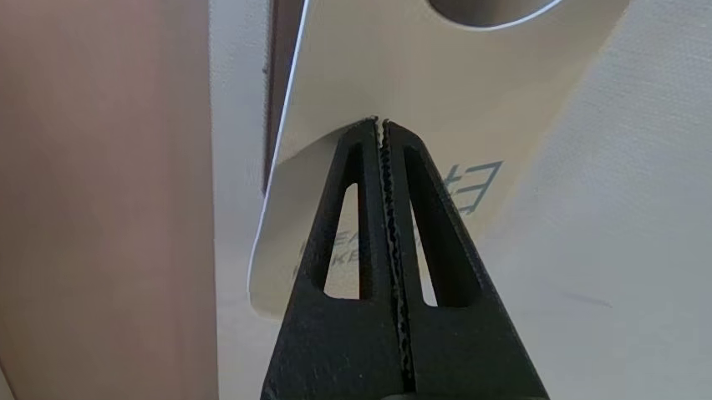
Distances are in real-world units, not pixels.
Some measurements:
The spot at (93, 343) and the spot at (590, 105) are 48 centimeters apart.
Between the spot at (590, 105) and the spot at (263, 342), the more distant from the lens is the spot at (263, 342).
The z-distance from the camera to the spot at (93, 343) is 49 centimeters.
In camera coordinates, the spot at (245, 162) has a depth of 25 centimeters.
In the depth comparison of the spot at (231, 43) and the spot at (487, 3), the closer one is the spot at (487, 3).
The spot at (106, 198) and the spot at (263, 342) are 16 centimeters apart.
